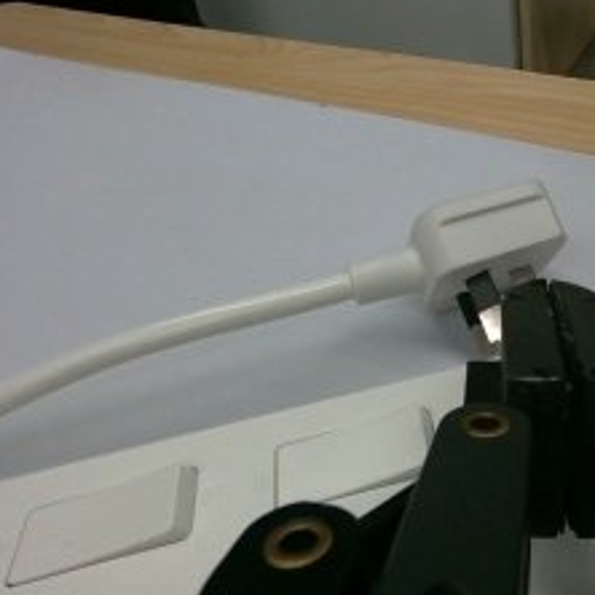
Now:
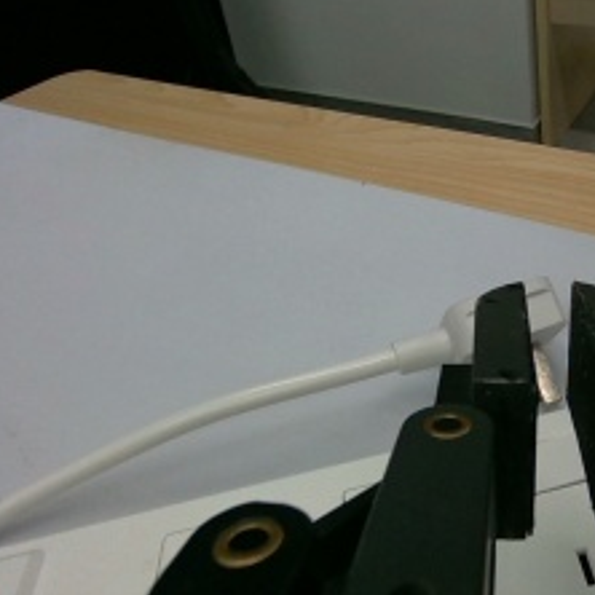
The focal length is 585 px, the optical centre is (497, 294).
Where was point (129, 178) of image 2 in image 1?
[51, 104]
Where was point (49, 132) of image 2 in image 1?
out of view
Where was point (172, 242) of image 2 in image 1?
[95, 171]
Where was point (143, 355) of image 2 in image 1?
[48, 295]
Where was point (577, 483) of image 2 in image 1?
hidden
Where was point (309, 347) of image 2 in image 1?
[252, 282]
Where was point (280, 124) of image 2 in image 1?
[233, 54]
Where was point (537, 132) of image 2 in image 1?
hidden
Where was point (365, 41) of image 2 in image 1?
out of view
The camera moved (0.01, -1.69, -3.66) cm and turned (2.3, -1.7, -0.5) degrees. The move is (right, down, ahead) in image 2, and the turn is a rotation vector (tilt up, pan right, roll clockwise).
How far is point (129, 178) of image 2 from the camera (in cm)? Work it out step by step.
Match in image 1: (51, 104)
Lens distortion: small
Corrected for the turn = (51, 104) rotated by (-2.3, 1.7, 0.5) degrees = (84, 130)
Disparity in y = 130 - 178 = -48 px
Pixels from centre = 130 - 294 = -164 px
Depth = (focal length * move down - pixels from centre * move ahead) / disparity = (585 * (-1.69) - (-164) * (-3.66)) / (-48) = (-988.65 - 600.24) / (-48) = -1588.89 / (-48) = 33.1 cm
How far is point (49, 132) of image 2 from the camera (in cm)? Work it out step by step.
Match in image 1: out of view, so can't triangulate
Depth by eye ≈ 37.6 cm
